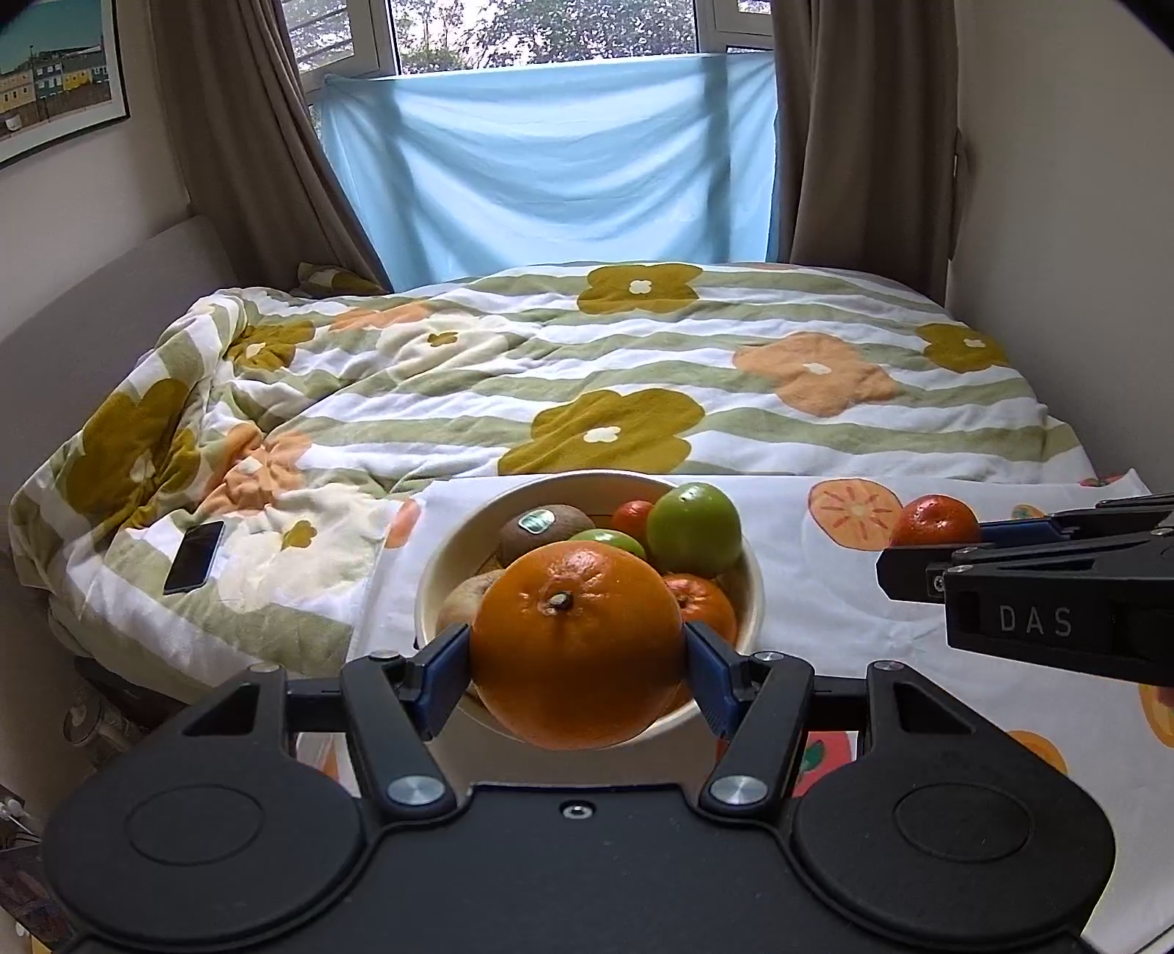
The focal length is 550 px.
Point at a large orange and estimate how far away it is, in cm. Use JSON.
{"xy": [577, 650], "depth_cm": 12.0}
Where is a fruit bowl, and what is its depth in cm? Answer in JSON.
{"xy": [596, 492], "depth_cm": 36.8}
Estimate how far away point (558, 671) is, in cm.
11.9
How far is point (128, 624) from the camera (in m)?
0.557
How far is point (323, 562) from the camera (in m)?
0.628
